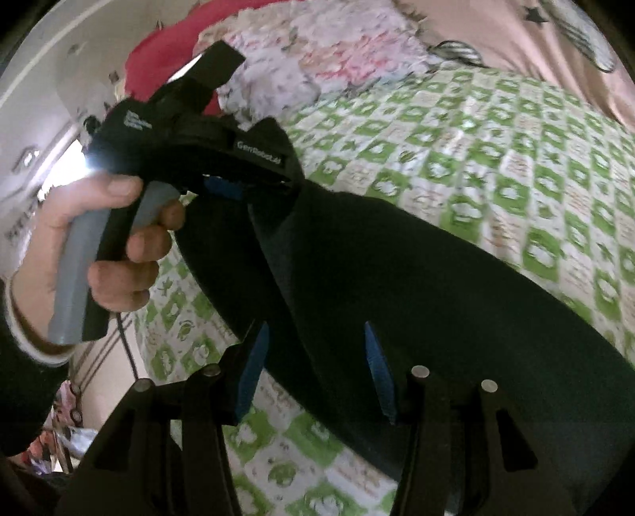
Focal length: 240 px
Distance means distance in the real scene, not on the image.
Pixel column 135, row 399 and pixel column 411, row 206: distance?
22.8 centimeters
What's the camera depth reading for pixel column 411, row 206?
20.2 centimeters
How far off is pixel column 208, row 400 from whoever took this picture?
6.1 centimeters
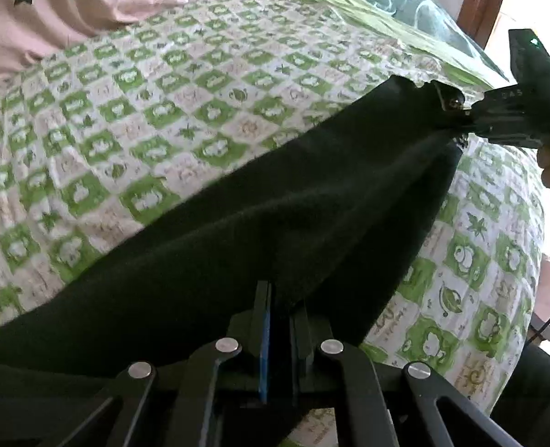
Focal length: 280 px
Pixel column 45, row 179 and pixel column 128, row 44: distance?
27.2 centimeters
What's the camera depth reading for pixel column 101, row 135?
24.2 centimeters
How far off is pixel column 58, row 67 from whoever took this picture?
27.1 centimeters
